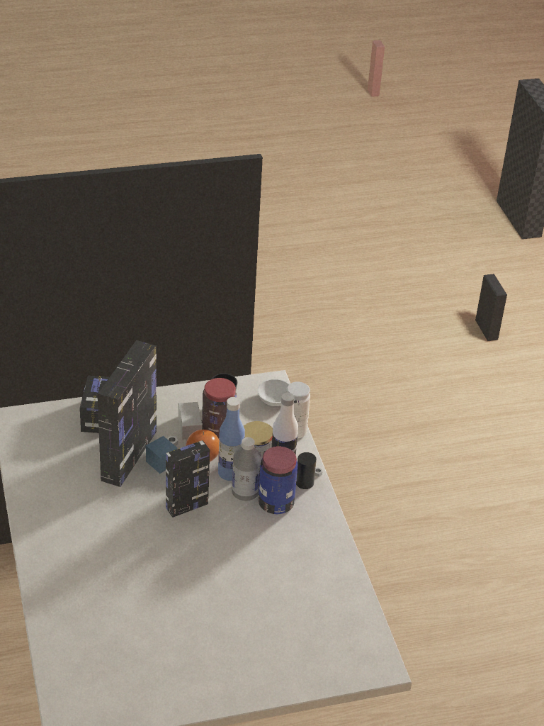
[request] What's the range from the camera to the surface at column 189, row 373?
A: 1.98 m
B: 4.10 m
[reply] B
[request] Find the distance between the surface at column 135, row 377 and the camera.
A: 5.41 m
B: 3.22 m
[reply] B
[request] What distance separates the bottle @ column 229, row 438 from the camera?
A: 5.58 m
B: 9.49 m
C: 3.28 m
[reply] C
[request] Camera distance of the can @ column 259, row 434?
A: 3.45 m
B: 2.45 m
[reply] A
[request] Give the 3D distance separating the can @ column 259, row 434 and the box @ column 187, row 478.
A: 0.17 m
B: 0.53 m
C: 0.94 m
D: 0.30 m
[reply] D
